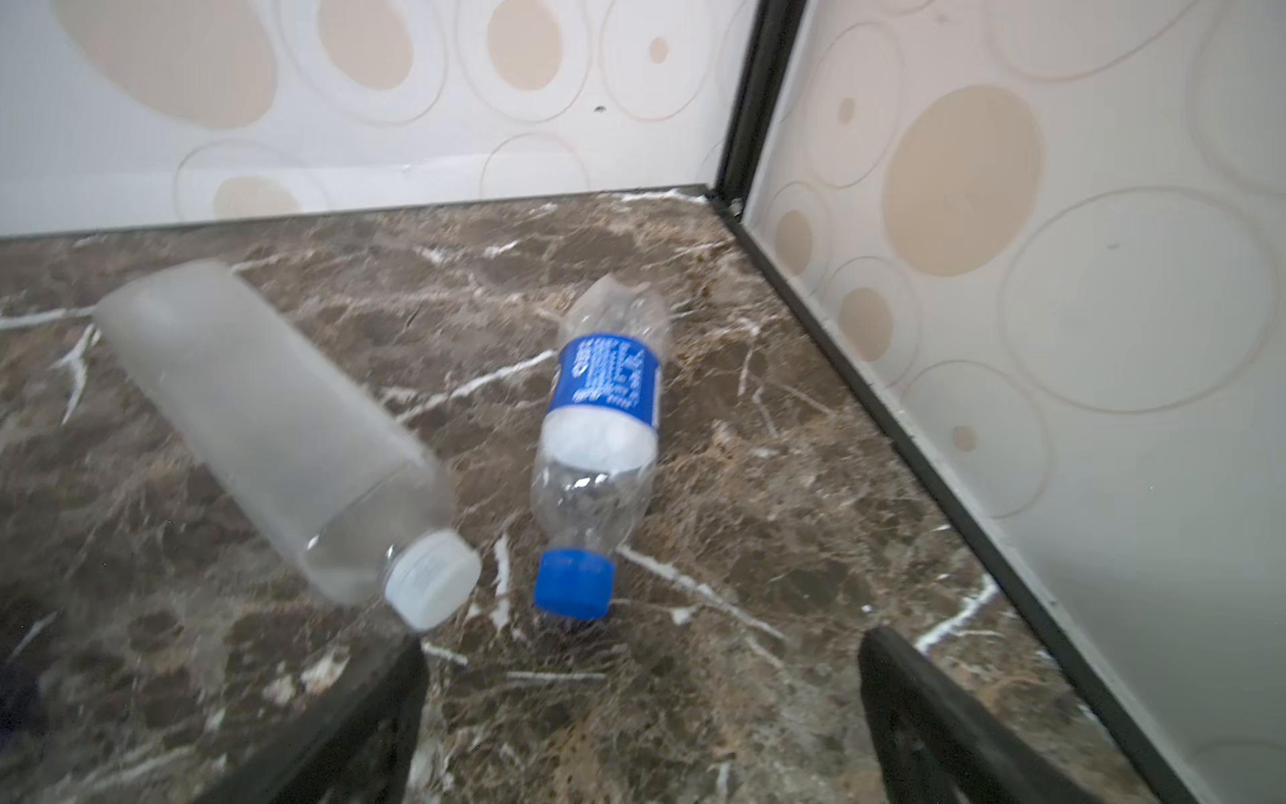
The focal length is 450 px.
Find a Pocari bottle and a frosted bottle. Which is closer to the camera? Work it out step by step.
Pocari bottle: pixel (596, 456), depth ≈ 19.4 cm
Frosted bottle: pixel (337, 484), depth ≈ 16.7 cm
Depths: 16.7 < 19.4
Closer to the camera: frosted bottle
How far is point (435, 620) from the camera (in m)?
0.17
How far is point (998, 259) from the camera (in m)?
0.27
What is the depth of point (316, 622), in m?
0.19
